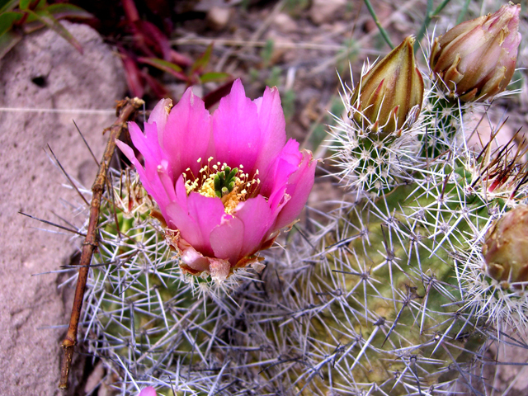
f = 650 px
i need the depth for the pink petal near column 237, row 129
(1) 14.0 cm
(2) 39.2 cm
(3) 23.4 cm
3
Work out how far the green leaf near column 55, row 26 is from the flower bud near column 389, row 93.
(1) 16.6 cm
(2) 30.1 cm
1
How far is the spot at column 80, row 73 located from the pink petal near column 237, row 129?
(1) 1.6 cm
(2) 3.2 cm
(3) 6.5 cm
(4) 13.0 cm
4
